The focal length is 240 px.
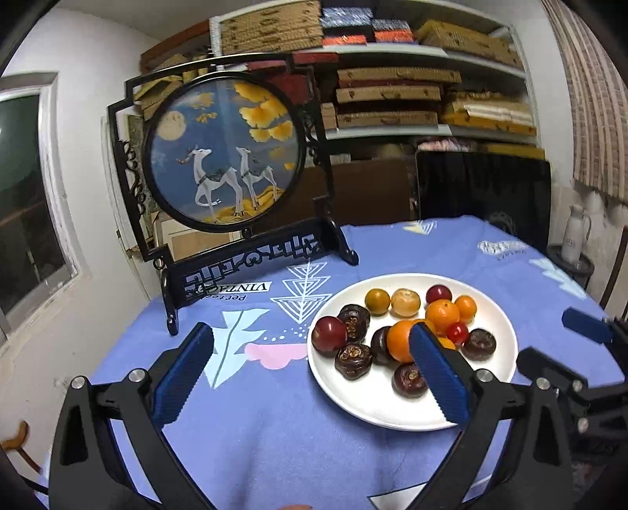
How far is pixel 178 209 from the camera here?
373mm

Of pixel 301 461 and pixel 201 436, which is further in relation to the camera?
pixel 201 436

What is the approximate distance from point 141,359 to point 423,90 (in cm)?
141.1

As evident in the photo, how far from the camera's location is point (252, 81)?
1.142 ft

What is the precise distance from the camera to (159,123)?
1.003 feet

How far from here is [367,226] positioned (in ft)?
2.141

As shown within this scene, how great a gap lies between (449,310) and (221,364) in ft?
0.984

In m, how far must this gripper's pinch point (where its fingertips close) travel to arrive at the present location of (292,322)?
0.231

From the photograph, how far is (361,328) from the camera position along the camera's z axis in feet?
0.898

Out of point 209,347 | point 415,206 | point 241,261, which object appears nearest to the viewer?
point 209,347

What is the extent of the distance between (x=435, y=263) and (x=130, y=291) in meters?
1.467

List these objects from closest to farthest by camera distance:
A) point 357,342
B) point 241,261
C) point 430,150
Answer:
point 357,342 → point 241,261 → point 430,150

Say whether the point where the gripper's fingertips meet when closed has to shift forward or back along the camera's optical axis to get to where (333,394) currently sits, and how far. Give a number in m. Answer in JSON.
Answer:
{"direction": "forward", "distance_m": 0.062}

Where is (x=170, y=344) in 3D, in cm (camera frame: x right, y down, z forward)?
(-23.1, 14.2, 33.2)

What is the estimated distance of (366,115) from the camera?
1.003m

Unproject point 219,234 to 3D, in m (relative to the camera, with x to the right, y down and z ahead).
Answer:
(-0.476, -0.122, 1.203)

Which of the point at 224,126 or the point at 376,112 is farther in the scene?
the point at 376,112

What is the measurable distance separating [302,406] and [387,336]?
0.116 m

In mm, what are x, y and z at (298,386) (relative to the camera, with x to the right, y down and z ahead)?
(-13, 145, 245)

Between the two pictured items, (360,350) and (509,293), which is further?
(509,293)

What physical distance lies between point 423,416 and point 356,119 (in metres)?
1.178

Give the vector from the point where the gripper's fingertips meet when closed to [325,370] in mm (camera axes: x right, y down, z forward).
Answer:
(15, 84, 103)

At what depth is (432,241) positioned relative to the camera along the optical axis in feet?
1.704

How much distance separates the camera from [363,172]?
1103 mm

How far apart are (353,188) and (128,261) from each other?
132.0 cm

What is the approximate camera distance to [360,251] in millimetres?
536

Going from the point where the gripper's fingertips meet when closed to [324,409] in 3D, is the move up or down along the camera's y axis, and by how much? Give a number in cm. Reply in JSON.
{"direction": "down", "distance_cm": 12.1}
